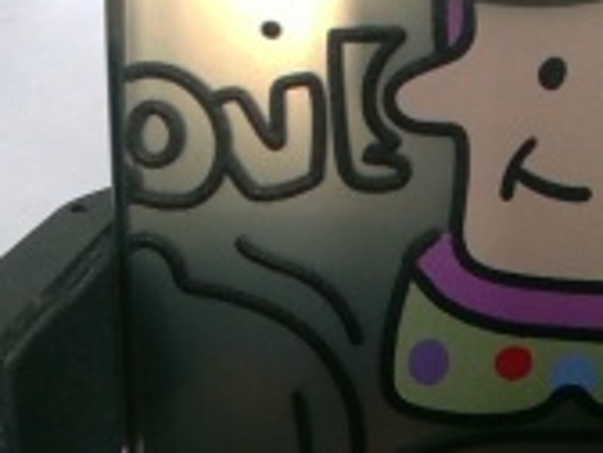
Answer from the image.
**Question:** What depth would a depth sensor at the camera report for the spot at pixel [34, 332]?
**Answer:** Roughly 0.067 meters

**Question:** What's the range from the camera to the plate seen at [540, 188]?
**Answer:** Roughly 0.067 meters

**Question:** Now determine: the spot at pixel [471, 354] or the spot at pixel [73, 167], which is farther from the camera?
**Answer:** The spot at pixel [73, 167]

